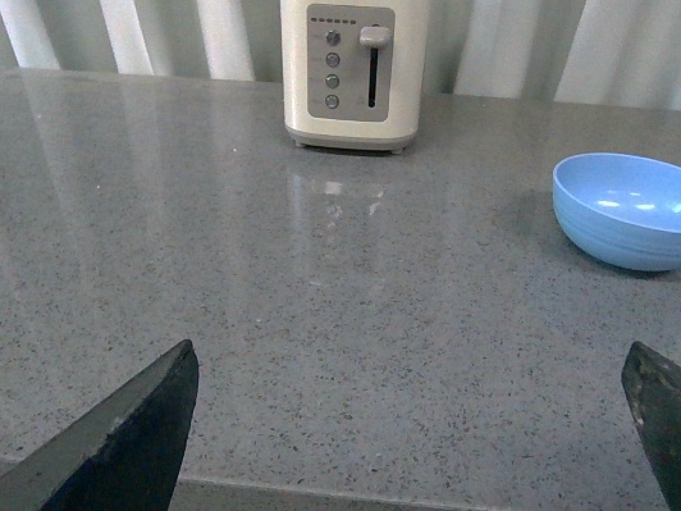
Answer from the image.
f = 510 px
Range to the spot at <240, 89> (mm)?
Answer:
That's 810 mm.
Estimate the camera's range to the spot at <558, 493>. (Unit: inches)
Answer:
9.1 in, roughly.
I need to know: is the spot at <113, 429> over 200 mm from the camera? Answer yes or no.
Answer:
No
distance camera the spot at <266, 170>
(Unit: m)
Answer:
Roughly 0.540 m from the viewpoint.
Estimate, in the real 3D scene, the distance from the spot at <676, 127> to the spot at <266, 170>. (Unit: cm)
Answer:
Close to 58.8 cm.
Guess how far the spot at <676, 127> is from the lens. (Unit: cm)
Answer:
Approximately 70.6 cm.
